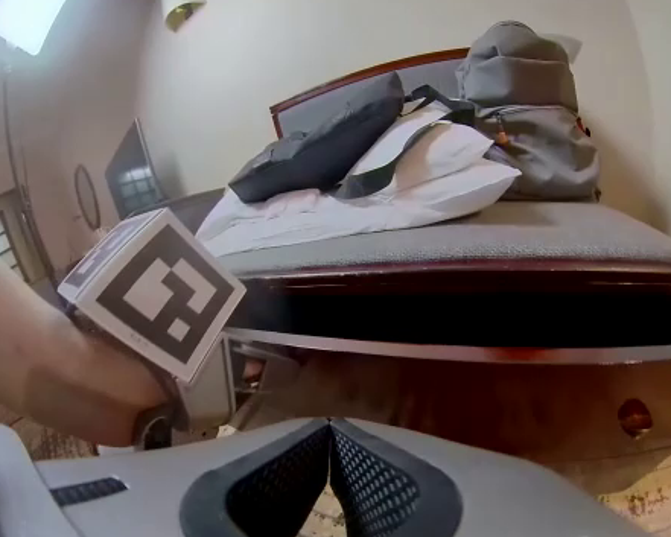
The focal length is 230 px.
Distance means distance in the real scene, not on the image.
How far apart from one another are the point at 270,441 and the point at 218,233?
62.4 centimetres

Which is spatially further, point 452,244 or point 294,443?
point 452,244

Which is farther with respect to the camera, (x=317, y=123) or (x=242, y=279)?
(x=317, y=123)

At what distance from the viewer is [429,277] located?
236mm

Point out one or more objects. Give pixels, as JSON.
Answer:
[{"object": "grey backpack", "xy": [531, 111]}, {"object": "round knob", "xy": [635, 417]}]

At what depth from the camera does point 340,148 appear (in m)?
0.45

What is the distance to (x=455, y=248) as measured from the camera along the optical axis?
0.25 m

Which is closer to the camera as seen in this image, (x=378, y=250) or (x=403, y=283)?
(x=403, y=283)

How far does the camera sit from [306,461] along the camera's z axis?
0.07 m

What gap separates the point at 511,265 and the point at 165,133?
1.62 metres

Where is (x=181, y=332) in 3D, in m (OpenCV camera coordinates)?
(-0.075, 0.030, 0.096)

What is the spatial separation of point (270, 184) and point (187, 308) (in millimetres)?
483

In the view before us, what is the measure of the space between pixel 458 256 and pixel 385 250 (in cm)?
9.0

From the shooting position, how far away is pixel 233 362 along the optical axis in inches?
5.40

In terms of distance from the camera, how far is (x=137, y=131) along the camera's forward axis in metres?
0.82

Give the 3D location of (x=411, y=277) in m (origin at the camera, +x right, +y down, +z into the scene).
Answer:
(0.083, 0.009, 0.244)

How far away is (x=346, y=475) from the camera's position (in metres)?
0.07

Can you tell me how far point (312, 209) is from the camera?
1.538ft
